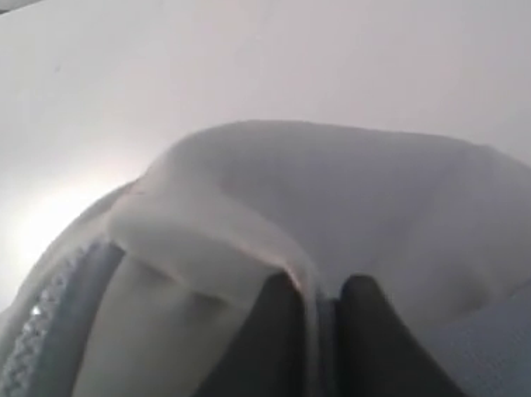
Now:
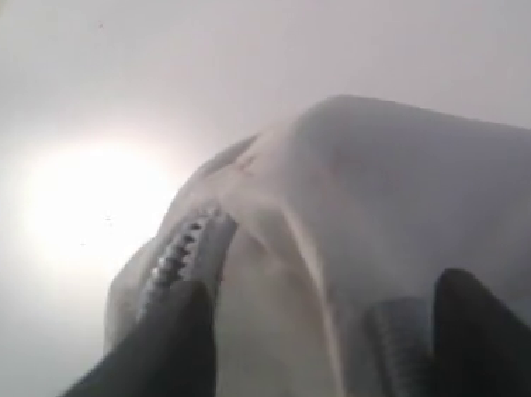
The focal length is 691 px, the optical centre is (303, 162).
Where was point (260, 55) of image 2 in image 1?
[210, 82]
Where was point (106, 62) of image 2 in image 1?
[66, 105]
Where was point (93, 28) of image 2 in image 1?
[53, 73]
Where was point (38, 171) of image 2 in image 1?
[10, 223]
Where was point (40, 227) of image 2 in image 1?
[15, 280]
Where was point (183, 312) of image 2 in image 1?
on the gripper
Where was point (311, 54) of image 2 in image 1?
[257, 76]
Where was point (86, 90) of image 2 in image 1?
[50, 135]
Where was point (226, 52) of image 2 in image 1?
[178, 83]
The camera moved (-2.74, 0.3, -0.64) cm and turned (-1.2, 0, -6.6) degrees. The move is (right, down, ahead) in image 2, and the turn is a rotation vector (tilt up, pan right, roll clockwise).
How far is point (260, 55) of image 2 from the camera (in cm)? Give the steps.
In image 1: (210, 82)
Lens distortion: small
Corrected for the turn = (210, 82) rotated by (1.2, 0, 6.6) degrees = (220, 57)
Disparity in x = 220 − 260 = -40 px
Pixels from centre = 220 − 303 = -83 px
Depth = (focal length × move right − pixels from centre × move ahead) ÷ disparity = (691 × (-2.74) − (-83) × (-0.64)) ÷ (-40) = (-1893.34 − 53.12) ÷ (-40) = -1946.46 ÷ (-40) = 48.7 cm
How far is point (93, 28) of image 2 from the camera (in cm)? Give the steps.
In image 1: (53, 73)
Lens distortion: small
Corrected for the turn = (53, 73) rotated by (1.2, 0, 6.6) degrees = (65, 30)
Disparity in x = 65 − 93 = -28 px
Pixels from centre = 65 − 303 = -238 px
Depth = (focal length × move right − pixels from centre × move ahead) ÷ disparity = (691 × (-2.74) − (-238) × (-0.64)) ÷ (-28) = (-1893.34 − 152.32) ÷ (-28) = -2045.66 ÷ (-28) = 73.1 cm
